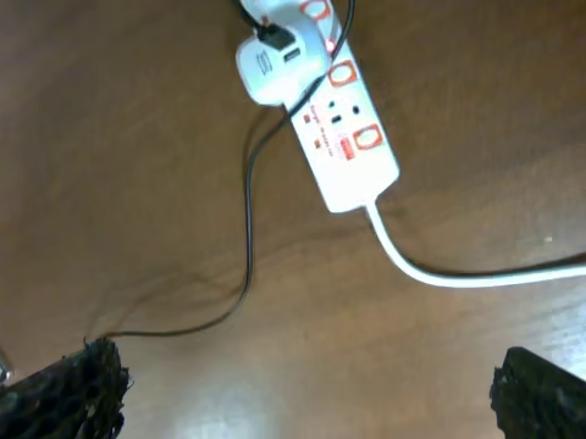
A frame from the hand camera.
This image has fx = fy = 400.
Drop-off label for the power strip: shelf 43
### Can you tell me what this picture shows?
A robot or hand-held gripper's camera looks down on a brown surface where a white power strip lies with a plug and some cables.

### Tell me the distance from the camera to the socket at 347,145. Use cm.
About 31.9 cm.

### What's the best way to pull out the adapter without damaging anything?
Grip its body, not the cable.

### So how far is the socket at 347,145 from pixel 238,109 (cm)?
About 11.7 cm.

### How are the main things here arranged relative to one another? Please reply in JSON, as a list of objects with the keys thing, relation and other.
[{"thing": "power strip", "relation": "on", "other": "brown surface"}, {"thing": "white plug adapter", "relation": "on", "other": "power strip"}, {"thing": "black cable", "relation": "on", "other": "brown surface"}]

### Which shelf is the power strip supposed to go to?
The power strip should go to shelf 43.

